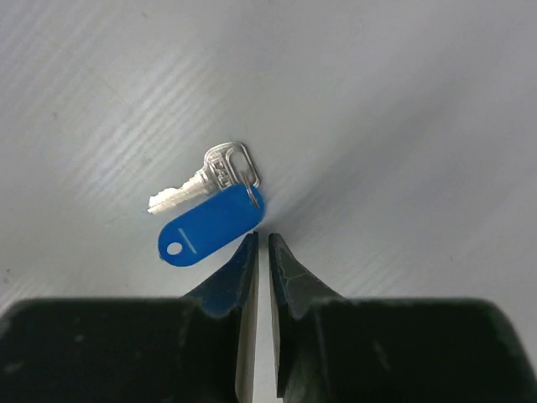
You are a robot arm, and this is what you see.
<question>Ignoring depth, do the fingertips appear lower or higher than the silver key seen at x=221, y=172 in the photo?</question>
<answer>In the photo, the fingertips appear lower than the silver key seen at x=221, y=172.</answer>
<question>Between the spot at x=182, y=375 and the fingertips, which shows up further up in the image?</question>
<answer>In the image, the fingertips appear further up.</answer>
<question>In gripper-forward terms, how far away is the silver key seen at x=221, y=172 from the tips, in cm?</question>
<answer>I'd say 2.1 cm.</answer>
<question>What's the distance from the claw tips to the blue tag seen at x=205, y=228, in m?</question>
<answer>roughly 0.027 m</answer>
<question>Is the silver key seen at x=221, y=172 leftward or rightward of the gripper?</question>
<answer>It's left for the silver key seen at x=221, y=172.</answer>
